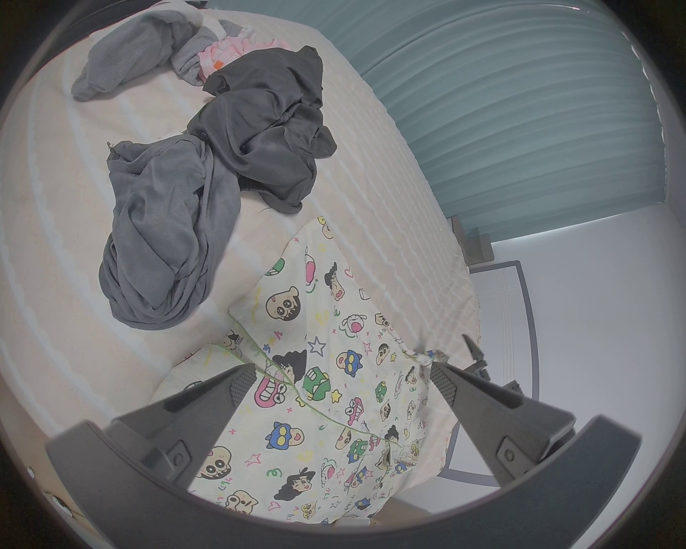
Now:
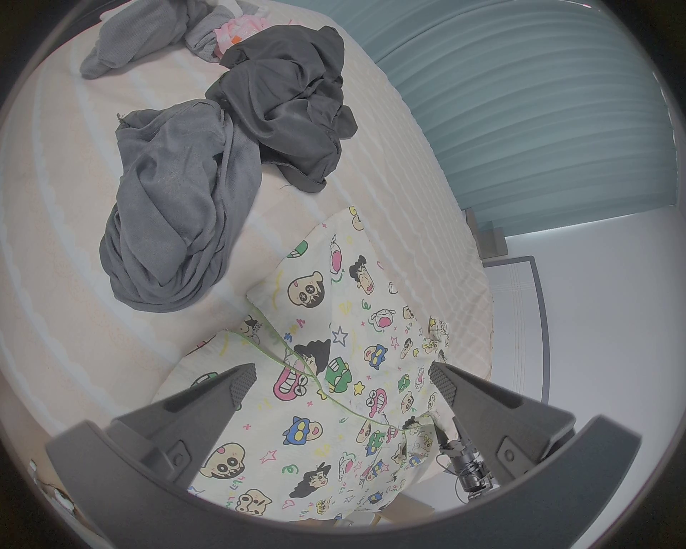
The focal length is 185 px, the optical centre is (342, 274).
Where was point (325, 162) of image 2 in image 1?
[300, 187]
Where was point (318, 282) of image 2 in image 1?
[295, 296]
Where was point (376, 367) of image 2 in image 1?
[352, 374]
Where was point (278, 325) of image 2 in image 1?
[258, 337]
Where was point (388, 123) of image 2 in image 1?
[371, 137]
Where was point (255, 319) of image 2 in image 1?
[237, 334]
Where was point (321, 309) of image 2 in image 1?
[297, 322]
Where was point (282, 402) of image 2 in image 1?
[262, 409]
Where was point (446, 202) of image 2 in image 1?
[430, 212]
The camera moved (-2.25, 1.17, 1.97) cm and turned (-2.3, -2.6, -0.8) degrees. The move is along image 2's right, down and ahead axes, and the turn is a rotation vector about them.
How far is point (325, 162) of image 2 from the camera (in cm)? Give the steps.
Match in image 1: (300, 187)
Lens distortion: too large to triangulate
Estimated depth: about 19.9 cm
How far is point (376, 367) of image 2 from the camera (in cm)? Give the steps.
Match in image 1: (352, 374)
Lens distortion: too large to triangulate
Estimated depth: about 28.5 cm
